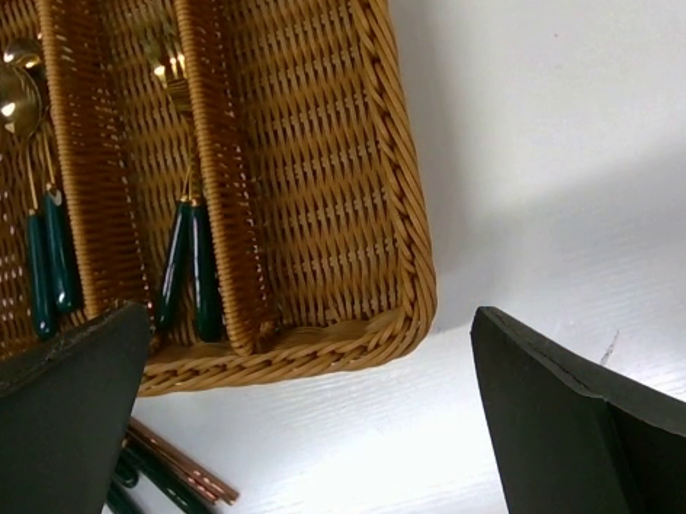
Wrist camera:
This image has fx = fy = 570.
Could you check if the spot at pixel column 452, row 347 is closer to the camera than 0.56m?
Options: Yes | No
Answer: Yes
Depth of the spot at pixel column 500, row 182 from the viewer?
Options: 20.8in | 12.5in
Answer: 12.5in
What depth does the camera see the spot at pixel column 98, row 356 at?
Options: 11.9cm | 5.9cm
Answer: 11.9cm
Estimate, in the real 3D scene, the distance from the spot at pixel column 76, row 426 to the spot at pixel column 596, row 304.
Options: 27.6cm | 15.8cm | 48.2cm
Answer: 27.6cm
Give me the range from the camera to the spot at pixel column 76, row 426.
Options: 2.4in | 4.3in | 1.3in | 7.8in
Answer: 4.3in
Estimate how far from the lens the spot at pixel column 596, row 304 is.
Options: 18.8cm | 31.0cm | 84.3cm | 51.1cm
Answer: 31.0cm
